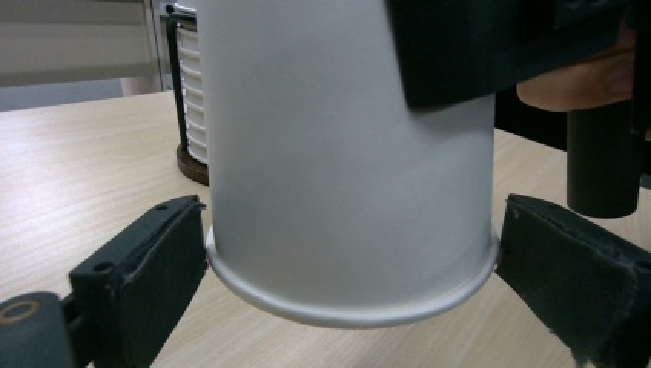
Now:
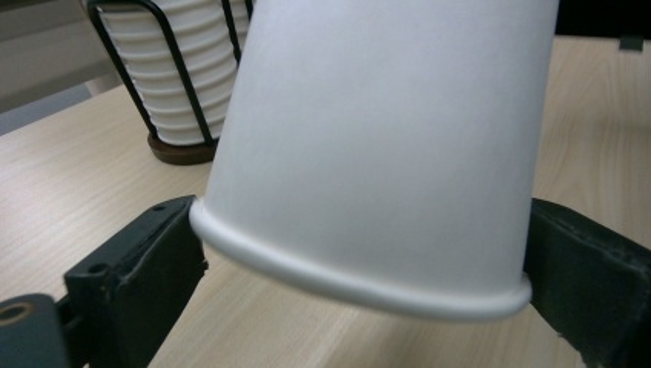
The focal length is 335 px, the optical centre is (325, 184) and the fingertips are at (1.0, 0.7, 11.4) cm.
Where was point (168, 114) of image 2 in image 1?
[202, 131]
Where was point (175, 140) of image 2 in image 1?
[202, 157]
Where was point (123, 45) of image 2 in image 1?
[186, 59]
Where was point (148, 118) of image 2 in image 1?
[184, 130]
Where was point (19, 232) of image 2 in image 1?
[22, 207]
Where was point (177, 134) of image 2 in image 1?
[205, 152]
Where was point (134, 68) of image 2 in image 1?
[188, 81]
